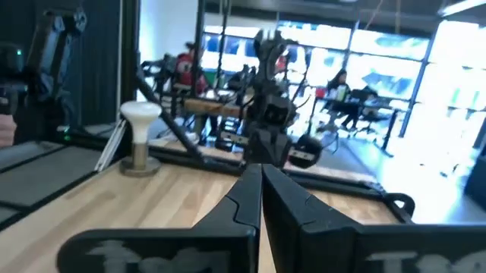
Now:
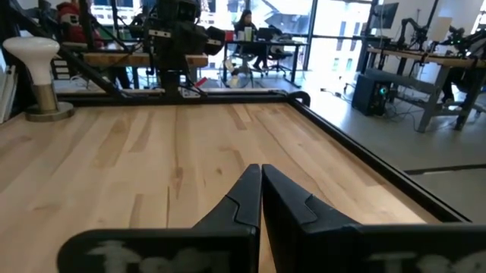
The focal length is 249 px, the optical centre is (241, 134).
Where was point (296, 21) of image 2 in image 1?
[396, 82]
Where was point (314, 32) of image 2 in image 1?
[418, 99]
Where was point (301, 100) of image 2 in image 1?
[401, 204]
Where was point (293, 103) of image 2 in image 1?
[390, 206]
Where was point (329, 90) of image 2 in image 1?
[431, 167]
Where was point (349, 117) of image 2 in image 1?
[460, 207]
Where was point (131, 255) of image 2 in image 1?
on the gripper
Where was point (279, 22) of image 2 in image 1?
[376, 81]
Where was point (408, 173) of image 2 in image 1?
out of view
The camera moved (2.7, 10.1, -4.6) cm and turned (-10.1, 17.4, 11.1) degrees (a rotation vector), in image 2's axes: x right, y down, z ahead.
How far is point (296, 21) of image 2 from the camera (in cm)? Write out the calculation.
Match in image 1: (396, 82)
Lens distortion: small
With the camera's turn undone = (396, 82) rotated by (10.1, -17.4, -11.1) degrees = (296, 23)
Parallax in y = 23 − 21 = 2 px, too small to triangulate
Depth ≈ 459.5 cm
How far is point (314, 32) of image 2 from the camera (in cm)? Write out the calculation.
Match in image 1: (418, 99)
Lens distortion: small
With the camera's turn undone = (418, 99) rotated by (10.1, -17.4, -11.1) degrees = (315, 37)
Parallax in y = 37 − 32 = 5 px, too small to triangulate
Depth ≈ 469.4 cm
